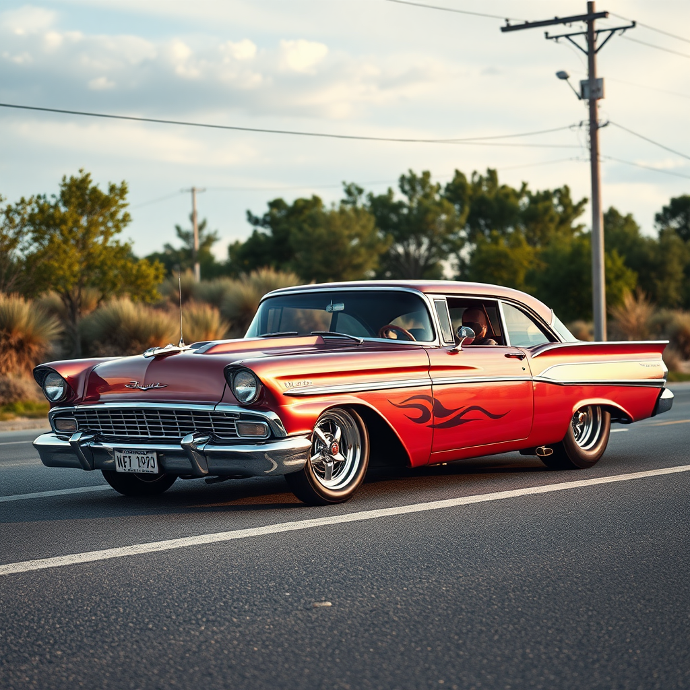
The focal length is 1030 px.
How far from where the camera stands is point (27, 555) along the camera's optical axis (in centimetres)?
574

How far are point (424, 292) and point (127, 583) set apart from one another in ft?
12.2

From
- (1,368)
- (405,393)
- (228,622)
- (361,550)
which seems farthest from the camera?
(1,368)

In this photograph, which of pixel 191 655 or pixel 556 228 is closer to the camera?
pixel 191 655

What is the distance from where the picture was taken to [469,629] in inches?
169

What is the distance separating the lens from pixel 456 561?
18.1 feet

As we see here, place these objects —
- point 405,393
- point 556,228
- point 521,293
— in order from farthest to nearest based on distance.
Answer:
1. point 556,228
2. point 521,293
3. point 405,393

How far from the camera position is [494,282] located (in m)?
67.0

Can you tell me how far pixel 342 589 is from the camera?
4961 mm

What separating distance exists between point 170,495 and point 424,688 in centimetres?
455

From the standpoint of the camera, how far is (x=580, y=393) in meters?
8.76

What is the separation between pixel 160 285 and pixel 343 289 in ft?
84.0

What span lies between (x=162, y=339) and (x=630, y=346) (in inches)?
586

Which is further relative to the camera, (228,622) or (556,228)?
(556,228)

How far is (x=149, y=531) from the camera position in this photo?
6.34 m

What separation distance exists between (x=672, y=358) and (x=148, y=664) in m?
28.7

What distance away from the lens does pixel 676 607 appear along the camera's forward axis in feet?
15.2

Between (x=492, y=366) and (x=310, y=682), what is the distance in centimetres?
467

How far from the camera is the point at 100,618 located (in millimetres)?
4500

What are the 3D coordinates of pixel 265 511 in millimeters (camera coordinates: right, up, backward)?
(-539, -1125, -6980)

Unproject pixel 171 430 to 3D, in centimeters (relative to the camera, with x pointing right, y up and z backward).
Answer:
(-115, -57, -683)

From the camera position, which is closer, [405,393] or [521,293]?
[405,393]

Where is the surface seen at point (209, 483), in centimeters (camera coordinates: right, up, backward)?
(-111, -114, -848)
